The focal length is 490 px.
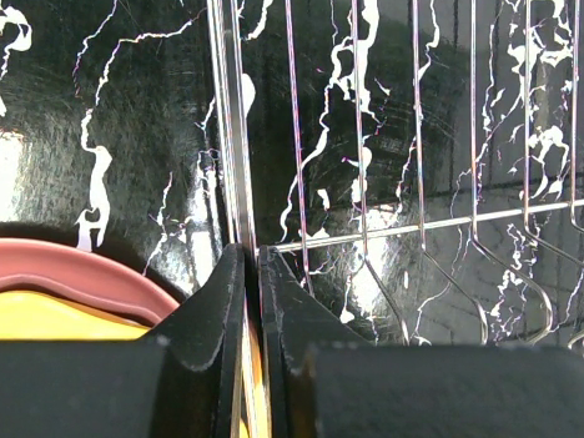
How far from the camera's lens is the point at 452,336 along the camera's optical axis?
293 millimetres

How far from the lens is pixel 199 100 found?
0.219 metres

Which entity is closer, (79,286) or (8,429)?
(8,429)

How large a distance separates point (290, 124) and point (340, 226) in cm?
5.9

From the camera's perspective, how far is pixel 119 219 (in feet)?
0.718

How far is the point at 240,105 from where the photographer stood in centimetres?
22.5

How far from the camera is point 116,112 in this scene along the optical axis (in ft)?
0.685

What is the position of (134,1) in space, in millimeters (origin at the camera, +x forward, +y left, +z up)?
(201, 68, 93)

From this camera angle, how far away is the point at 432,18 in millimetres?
246

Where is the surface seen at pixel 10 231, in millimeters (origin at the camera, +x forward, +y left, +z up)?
(205, 123, -6)

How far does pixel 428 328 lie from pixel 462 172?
91 millimetres

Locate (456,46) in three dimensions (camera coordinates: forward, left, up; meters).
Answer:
(0.253, -0.085, 0.090)

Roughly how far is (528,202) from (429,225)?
0.066 metres

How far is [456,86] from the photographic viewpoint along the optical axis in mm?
258

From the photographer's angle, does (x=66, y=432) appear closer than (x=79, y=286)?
Yes

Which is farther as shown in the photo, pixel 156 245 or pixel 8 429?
pixel 156 245

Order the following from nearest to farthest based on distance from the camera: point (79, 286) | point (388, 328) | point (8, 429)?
point (8, 429)
point (79, 286)
point (388, 328)

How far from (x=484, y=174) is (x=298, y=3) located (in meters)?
0.139

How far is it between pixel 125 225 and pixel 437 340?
18.8cm

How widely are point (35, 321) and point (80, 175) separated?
0.071 m

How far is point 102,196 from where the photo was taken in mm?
214

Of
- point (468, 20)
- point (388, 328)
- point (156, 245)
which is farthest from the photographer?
point (388, 328)

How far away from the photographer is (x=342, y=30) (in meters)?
0.233
